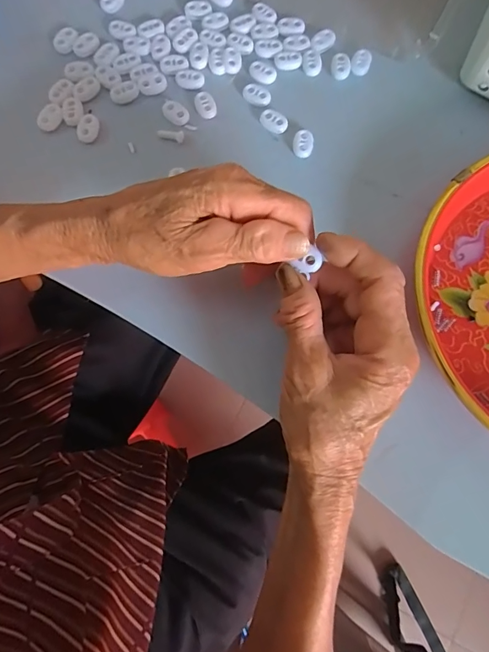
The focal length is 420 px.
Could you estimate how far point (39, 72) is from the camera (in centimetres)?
32.9

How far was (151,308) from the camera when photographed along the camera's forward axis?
29.6 centimetres

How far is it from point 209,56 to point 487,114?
8.76 inches

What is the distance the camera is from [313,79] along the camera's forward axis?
32.6cm

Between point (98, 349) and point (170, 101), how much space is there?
0.927 ft

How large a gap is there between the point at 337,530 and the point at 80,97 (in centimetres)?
34.6

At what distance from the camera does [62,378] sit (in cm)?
44.6

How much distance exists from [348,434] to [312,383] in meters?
0.031

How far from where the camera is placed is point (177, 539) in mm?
418

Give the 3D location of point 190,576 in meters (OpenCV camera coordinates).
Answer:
(-0.051, 0.239, 0.404)

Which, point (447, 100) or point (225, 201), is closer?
point (225, 201)

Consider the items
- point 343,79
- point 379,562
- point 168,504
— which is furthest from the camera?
point 379,562

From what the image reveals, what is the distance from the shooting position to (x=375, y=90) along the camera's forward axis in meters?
0.321

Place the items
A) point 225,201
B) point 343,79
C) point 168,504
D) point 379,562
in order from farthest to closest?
point 379,562, point 168,504, point 343,79, point 225,201

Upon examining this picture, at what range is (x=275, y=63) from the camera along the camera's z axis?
326 mm

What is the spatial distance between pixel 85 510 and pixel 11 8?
417mm

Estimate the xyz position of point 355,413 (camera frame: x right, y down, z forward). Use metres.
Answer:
(0.055, 0.043, 0.208)

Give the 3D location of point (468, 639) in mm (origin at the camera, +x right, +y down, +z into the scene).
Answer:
(482, 674, 908)

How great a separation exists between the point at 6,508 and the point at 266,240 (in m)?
0.265

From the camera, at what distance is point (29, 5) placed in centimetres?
33.1

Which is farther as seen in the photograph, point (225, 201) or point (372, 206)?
point (372, 206)

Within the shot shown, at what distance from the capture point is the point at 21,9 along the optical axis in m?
0.328
